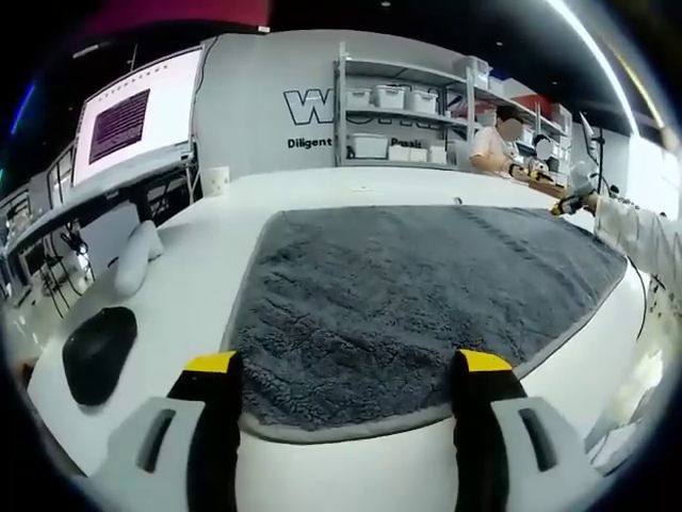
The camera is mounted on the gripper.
Prompt: Who's closer to the camera, the grey fleecy towel at (410, 304) or the point at (253, 417)?
Response: The point at (253, 417) sits closer.

Prompt: what is distance of the white bench at (181, 288) to the camera
Roughly is fine.
Response: 18 cm, roughly.

Prompt: Tell me how far into the scene the point at (345, 96) sits, measured from the camera. Roughly is fine.
Response: 188 cm or so.

